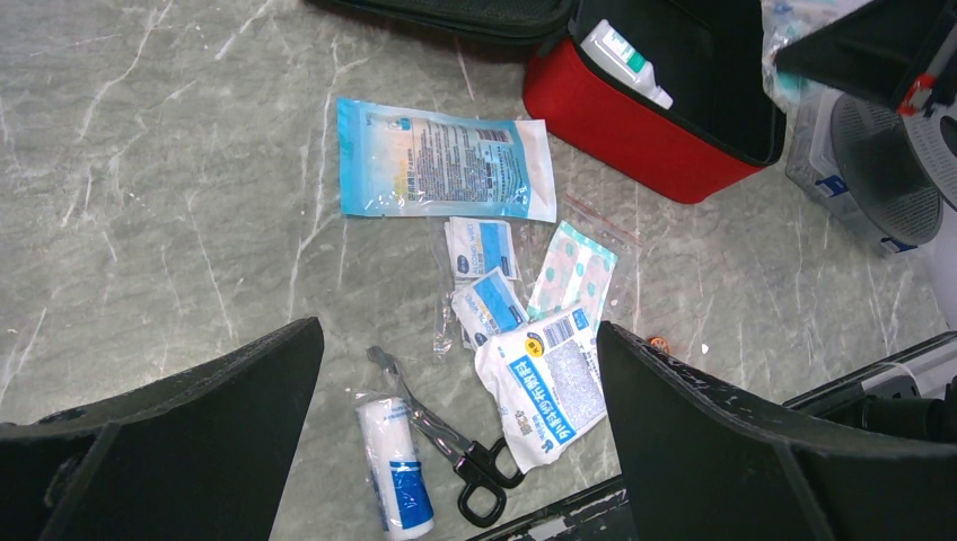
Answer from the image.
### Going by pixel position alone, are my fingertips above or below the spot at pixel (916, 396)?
above

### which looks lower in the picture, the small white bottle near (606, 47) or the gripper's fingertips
the gripper's fingertips

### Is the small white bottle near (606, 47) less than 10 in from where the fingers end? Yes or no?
no

